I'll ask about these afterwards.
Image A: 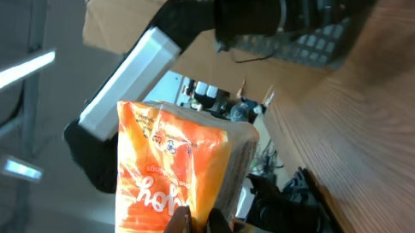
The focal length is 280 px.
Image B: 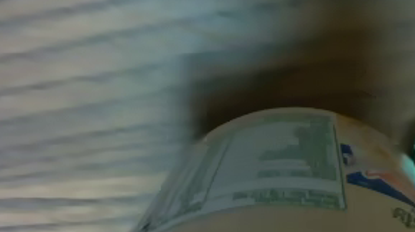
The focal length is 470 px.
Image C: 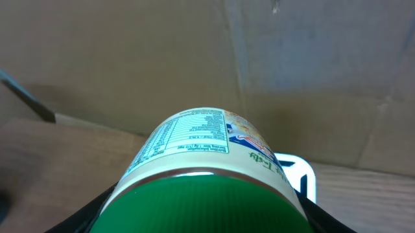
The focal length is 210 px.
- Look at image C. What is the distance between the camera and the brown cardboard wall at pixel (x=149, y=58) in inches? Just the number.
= 10.7
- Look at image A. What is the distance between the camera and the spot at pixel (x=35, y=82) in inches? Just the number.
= 139.7
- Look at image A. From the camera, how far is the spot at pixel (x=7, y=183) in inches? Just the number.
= 154.0
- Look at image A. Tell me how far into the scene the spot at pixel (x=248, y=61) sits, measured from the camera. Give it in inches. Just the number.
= 37.2
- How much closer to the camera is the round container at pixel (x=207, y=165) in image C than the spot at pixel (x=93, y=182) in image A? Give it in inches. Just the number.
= 14.1
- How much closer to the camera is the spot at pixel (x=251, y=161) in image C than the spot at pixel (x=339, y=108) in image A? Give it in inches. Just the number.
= 20.3
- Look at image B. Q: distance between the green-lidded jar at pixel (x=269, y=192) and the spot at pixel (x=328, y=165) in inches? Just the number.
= 0.6
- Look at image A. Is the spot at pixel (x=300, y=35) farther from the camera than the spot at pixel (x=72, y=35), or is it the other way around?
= spot at pixel (x=72, y=35)
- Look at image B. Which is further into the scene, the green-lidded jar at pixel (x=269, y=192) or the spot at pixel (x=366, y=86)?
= spot at pixel (x=366, y=86)
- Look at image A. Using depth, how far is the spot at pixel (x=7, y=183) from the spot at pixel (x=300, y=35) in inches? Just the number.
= 186.3
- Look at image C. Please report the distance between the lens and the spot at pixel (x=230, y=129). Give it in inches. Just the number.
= 3.5
